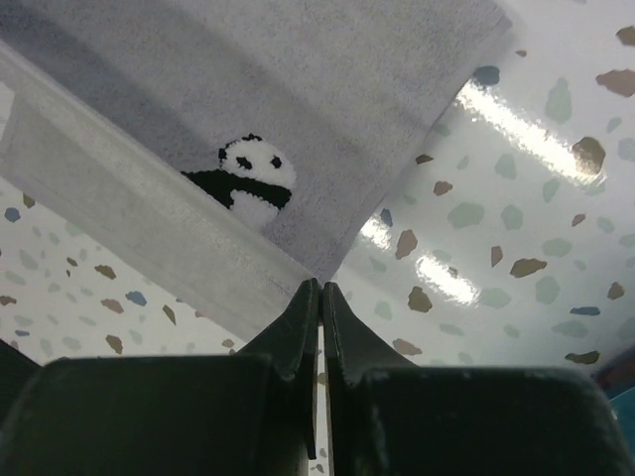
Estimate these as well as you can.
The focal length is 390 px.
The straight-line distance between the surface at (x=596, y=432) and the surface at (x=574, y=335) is 10 in.
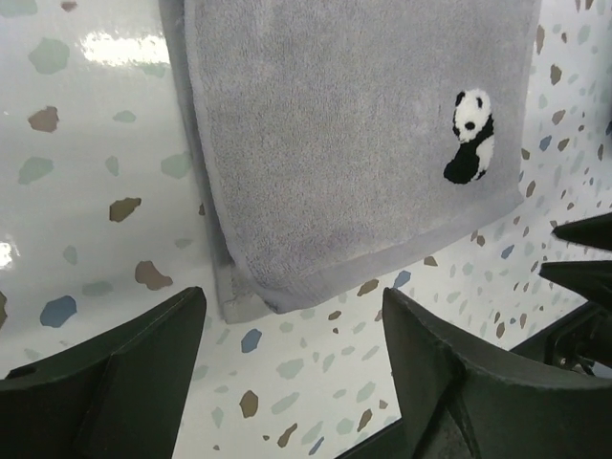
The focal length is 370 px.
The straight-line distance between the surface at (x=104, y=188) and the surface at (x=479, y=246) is 11 in.
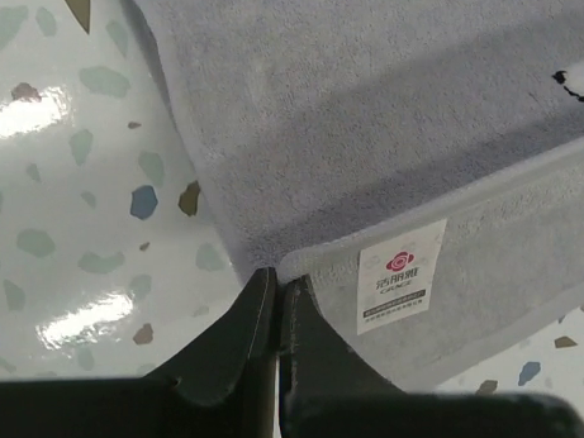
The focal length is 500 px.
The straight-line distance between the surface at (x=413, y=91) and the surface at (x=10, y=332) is 8 in.
